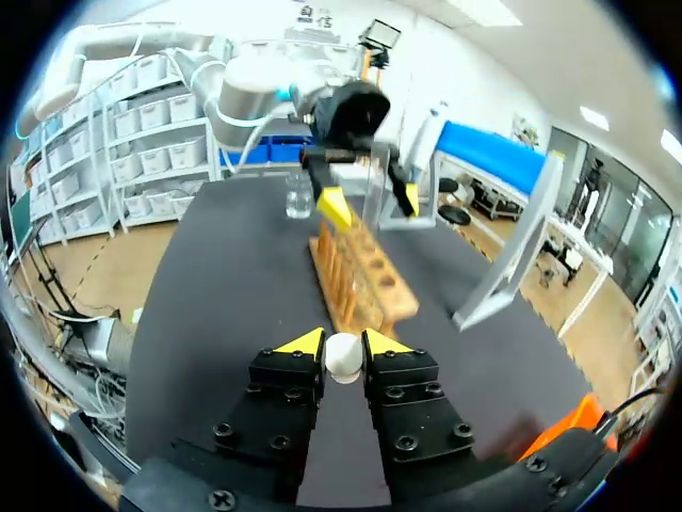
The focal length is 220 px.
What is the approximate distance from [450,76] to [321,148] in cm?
320.6

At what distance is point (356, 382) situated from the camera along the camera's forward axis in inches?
8.76

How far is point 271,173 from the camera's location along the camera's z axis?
206.7 cm

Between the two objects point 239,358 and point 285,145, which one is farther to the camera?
point 285,145

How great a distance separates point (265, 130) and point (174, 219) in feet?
4.284

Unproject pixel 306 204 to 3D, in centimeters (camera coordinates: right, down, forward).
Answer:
(-8.8, -10.1, 49.7)

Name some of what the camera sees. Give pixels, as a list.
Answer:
- stopper (343, 357)

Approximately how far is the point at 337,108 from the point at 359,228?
172mm

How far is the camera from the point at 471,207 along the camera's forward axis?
10.002 feet

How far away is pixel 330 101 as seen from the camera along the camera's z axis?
0.723 feet

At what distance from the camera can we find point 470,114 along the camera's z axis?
99.08 inches

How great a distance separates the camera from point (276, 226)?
46.7cm

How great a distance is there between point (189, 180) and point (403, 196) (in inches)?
88.00

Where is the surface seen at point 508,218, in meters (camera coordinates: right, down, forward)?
(2.743, -0.519, 3.030)

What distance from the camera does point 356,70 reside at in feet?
4.778

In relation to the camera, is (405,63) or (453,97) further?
(453,97)

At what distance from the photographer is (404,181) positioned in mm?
260

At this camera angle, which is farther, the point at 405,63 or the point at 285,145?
the point at 405,63
